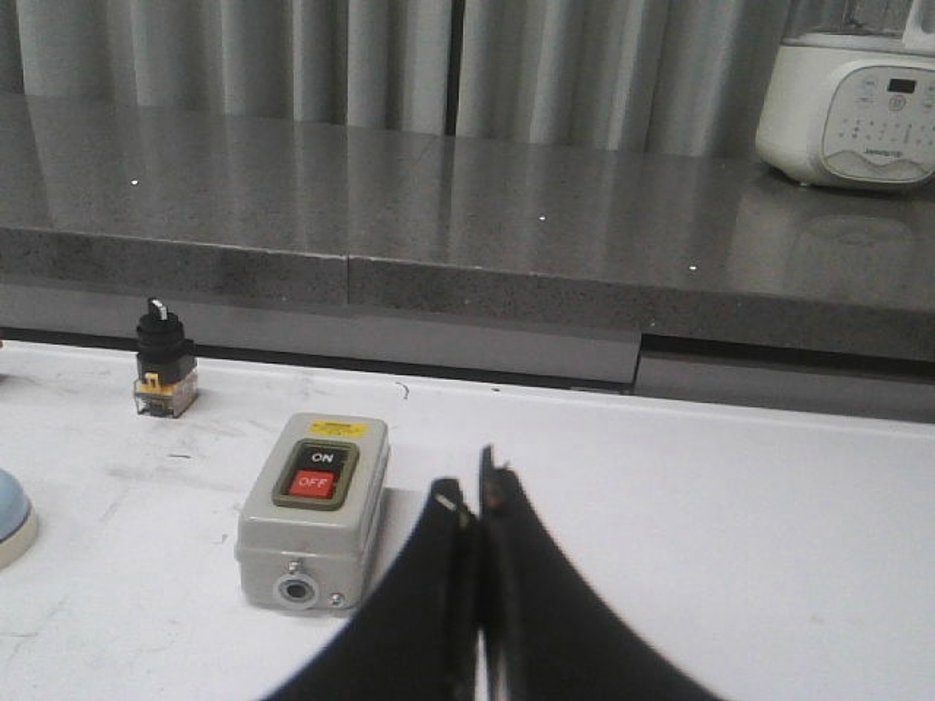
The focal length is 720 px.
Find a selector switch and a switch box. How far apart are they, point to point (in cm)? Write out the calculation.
Selector switch: pixel (165, 362), depth ≈ 46.6 cm
Switch box: pixel (311, 511), depth ≈ 32.5 cm
Gap across the image ≈ 13.8 cm
Depth gap = 46.6 - 32.5 = 14.1 cm
Straight-line distance = √(gap across the image² + depth gap²) = √(13.8² + 14.1²) = 19.7 cm
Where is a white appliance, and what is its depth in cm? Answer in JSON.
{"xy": [855, 102], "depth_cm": 79.8}
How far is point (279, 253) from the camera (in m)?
0.518
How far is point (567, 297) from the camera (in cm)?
51.9
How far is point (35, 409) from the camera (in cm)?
47.7
